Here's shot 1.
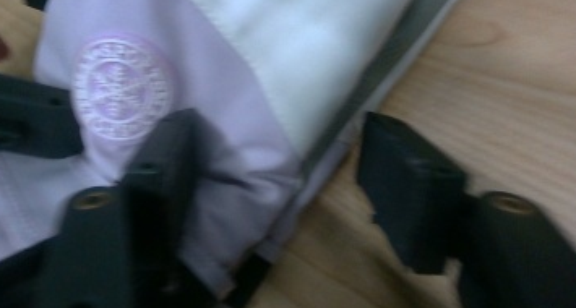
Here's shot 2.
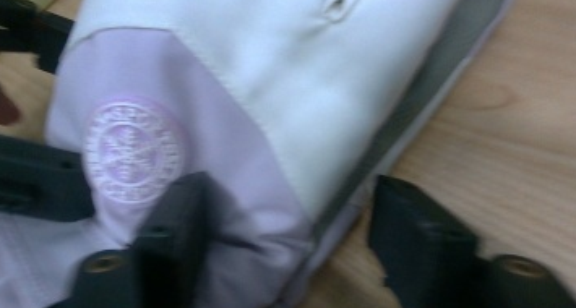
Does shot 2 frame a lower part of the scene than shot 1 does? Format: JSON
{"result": "no"}
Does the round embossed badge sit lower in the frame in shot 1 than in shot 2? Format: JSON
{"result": "no"}
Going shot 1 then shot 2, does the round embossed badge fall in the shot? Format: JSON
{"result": "yes"}
